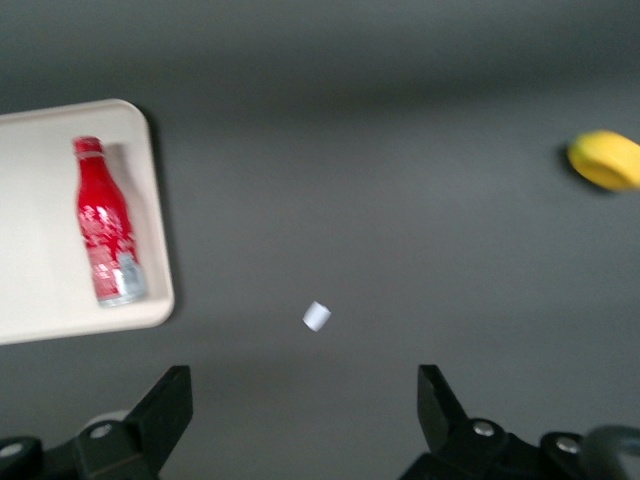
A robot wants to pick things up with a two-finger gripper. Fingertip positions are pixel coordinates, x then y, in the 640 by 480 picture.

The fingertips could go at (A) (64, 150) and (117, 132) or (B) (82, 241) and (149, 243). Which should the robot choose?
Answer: B

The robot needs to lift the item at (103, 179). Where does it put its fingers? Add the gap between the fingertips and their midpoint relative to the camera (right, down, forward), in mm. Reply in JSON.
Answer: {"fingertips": [[80, 240], [149, 223]], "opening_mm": 87, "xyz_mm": [-250, -10, 457]}

